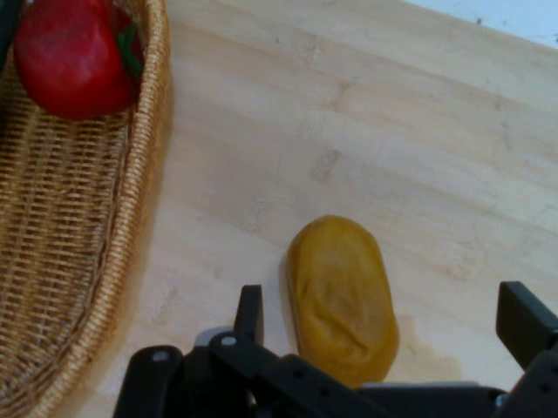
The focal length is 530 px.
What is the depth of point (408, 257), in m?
0.308
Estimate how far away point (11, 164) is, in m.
0.350
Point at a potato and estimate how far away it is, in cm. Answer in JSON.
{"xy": [340, 295], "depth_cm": 25.1}
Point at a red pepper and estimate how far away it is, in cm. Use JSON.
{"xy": [78, 54], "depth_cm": 29.2}
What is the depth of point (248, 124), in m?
0.347
